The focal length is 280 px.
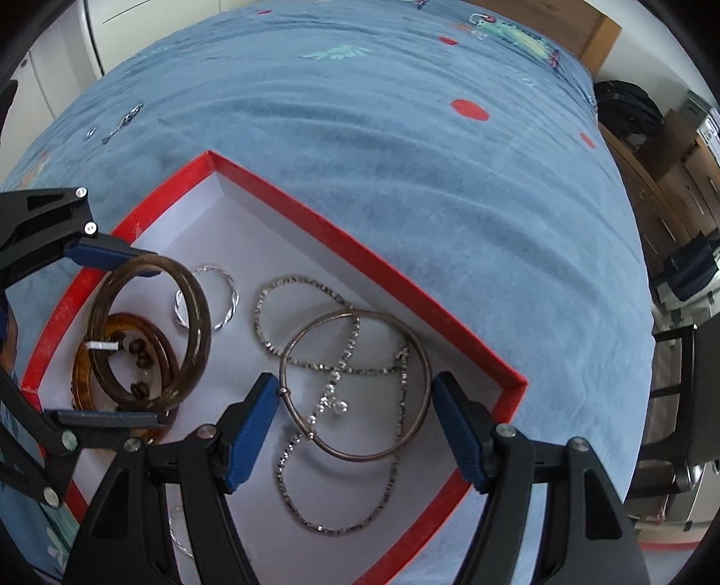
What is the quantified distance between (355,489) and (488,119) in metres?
0.342

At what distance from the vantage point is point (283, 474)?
4.08 inches

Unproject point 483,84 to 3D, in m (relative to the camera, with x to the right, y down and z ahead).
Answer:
(0.185, -0.318, 0.274)

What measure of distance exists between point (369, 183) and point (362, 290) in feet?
0.259

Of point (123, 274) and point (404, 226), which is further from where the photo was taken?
point (404, 226)

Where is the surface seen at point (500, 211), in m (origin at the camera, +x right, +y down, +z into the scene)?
(0.099, -0.063, 0.164)

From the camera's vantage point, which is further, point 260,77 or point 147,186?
point 260,77

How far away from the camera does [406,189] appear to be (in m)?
0.164

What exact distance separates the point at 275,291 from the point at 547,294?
0.162 m

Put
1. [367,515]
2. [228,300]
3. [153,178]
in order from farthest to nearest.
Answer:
[153,178] > [228,300] > [367,515]

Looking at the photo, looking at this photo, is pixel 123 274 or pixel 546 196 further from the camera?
pixel 546 196

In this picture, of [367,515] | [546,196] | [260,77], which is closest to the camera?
[367,515]

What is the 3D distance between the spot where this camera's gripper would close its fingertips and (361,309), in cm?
3.4

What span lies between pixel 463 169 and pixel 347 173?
8.7cm

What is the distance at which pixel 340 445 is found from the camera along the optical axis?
110mm

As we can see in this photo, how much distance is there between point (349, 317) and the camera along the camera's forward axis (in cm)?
13.0

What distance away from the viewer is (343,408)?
0.379 feet

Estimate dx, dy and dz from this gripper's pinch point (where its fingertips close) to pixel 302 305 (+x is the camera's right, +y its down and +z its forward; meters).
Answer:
(-0.027, -0.035, 0.002)

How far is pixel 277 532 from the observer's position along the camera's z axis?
92 millimetres

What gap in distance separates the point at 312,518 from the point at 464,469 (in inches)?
2.92

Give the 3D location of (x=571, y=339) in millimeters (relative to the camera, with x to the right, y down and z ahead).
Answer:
(136, 23, 135)

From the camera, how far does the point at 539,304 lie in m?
0.141

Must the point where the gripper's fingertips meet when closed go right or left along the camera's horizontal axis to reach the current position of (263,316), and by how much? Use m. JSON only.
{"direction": "left", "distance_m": 0.046}

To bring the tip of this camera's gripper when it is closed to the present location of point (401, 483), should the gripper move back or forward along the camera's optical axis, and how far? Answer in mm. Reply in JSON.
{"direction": "back", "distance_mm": 26}

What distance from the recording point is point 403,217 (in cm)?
15.5

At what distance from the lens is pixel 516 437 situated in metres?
0.067

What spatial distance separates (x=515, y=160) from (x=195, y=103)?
0.318 m
